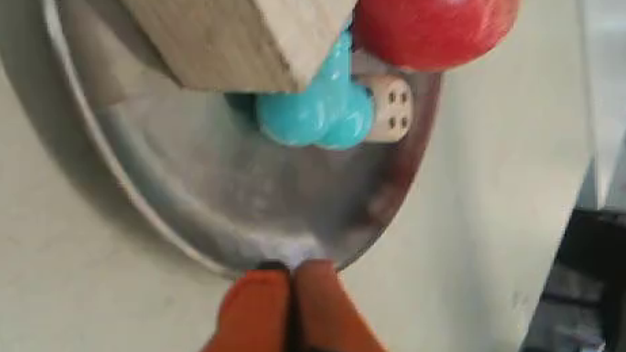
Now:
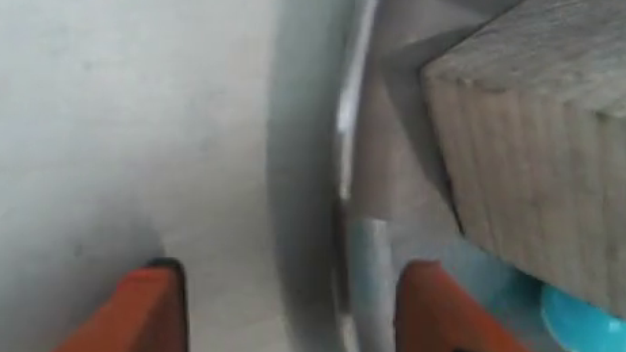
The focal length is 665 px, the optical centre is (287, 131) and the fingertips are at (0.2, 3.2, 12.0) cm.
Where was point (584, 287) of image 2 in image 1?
[257, 82]
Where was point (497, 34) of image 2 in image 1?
out of view
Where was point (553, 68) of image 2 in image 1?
out of view
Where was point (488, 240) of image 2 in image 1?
[196, 80]
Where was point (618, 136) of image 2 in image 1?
out of view
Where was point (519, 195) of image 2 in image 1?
[198, 36]
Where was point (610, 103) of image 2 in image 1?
out of view
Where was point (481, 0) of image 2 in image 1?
out of view
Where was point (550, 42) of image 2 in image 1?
out of view
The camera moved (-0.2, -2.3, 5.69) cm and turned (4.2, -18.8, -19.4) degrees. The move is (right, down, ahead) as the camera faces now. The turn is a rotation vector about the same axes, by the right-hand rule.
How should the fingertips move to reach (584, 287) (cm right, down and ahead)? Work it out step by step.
Match in image 1: (257, 82)
Lens distortion: small
Without the rotation = (257, 82) rotated by (-4.2, 18.8, 19.4) degrees = (487, 160)
Disparity in y = 160 - 287 = -127 px
Pixels from centre = 160 - 131 = 29 px
Depth = (focal length * move down - pixels from centre * move ahead) / disparity = (665 * (-2.3) - 29 * 5.69) / (-127) = (-1529.5 - 165.01) / (-127) = -1694.51 / (-127) = 13.3 cm
Right of the camera = (x - centre x) * depth / focal length = (584 - 287) * 13.3 / 665 = 5.9 cm
Down from the camera = (y - centre y) * depth / focal length = (287 - 131) * 13.3 / 665 = 3.1 cm
Offset = (right, down, depth) - fingertips = (5.9, 3.1, 13.3) - (0.2, 3.2, 12.0) = (5.7, -0.1, 1.3) cm
Would the fingertips close on that exact spot? no
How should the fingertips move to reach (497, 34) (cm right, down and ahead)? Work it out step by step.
Match in image 1: out of view, so can't triangulate
Depth by eye: about 14.7 cm
Right of the camera = (x - centre x) * depth / focal length = (497 - 287) * 14.7 / 665 = 4.6 cm
Down from the camera = (y - centre y) * depth / focal length = (34 - 131) * 14.7 / 665 = -2.1 cm
Offset = (right, down, depth) - fingertips = (4.6, -2.1, 14.7) - (0.2, 3.2, 12.0) = (4.4, -5.3, 2.7) cm
Would the fingertips close on that exact spot? no
